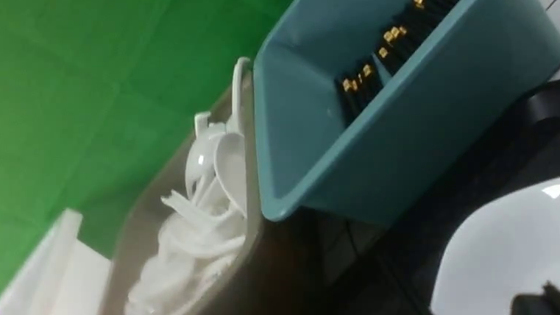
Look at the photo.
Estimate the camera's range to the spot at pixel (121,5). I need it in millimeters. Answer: About 647 mm.
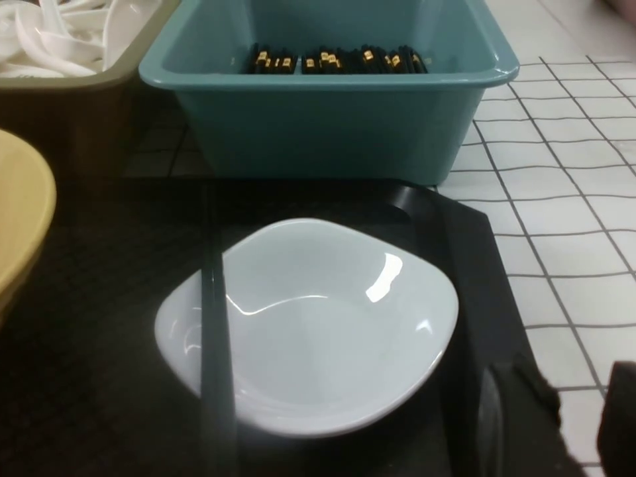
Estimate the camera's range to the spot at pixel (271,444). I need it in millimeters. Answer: About 255 mm.
